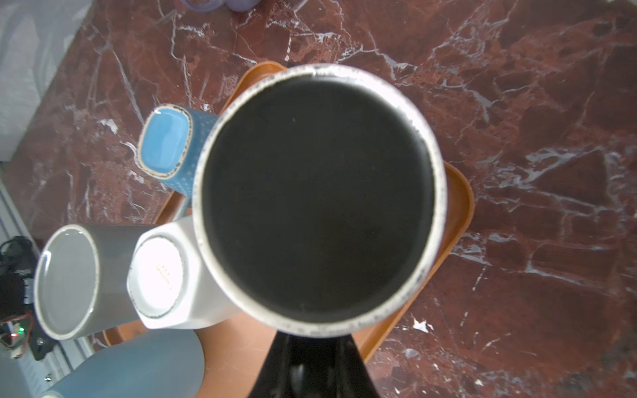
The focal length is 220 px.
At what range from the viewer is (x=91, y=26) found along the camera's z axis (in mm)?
407

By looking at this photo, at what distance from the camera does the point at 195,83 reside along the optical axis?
305 millimetres

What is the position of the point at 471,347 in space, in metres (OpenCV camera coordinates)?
(0.127, 0.108, 0.176)

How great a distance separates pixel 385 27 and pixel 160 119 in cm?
22.6

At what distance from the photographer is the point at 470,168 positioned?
0.625 ft

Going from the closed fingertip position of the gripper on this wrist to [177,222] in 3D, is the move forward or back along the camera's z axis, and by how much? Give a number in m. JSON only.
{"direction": "forward", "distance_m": 0.049}

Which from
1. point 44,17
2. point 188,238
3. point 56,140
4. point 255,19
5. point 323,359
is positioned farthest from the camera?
point 44,17

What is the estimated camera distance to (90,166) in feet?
1.176

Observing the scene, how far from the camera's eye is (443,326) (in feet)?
0.602

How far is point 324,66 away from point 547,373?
0.245m

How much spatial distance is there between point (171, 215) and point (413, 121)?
30.6cm

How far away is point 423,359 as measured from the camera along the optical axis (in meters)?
0.185

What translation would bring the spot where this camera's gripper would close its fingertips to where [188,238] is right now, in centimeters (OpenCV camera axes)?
(-7.2, -2.9, 4.1)

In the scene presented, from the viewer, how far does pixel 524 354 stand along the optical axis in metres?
0.166

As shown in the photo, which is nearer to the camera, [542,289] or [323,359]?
[323,359]

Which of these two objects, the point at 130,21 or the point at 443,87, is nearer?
the point at 443,87

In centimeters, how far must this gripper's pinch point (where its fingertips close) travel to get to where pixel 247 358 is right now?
18.2

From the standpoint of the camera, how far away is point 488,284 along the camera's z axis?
177mm

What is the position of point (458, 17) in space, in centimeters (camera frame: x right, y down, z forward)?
(13.7, -15.9, 20.8)

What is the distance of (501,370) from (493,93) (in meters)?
0.208

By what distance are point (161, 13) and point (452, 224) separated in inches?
18.92

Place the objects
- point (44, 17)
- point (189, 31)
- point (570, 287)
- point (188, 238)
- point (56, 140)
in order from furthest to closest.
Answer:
point (44, 17) > point (56, 140) > point (189, 31) > point (570, 287) > point (188, 238)

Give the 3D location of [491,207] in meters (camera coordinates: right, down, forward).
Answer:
(0.148, 0.005, 0.183)

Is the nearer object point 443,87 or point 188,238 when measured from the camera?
point 188,238

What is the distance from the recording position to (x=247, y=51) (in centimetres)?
28.3

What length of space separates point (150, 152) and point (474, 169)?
0.843 feet

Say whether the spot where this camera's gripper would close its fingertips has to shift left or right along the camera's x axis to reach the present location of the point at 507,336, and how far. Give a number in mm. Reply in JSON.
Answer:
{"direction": "right", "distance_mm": 151}
